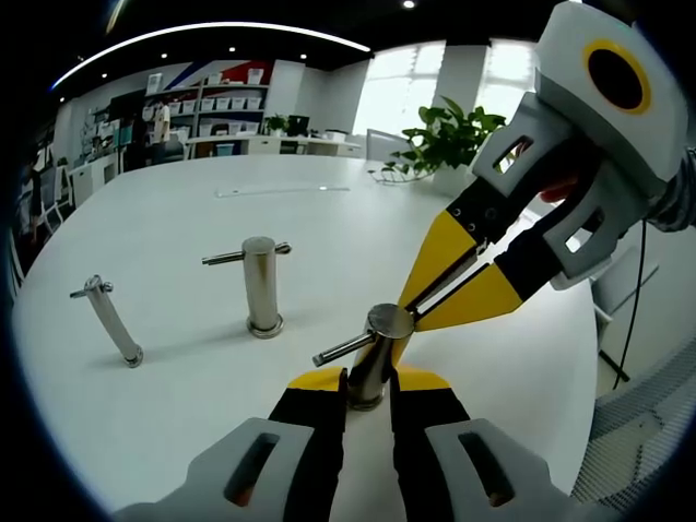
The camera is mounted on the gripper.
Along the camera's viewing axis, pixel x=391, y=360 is 9 centimeters out.
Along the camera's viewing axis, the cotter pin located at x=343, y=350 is 8 centimeters out.
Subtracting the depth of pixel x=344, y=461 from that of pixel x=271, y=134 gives 270 centimeters.
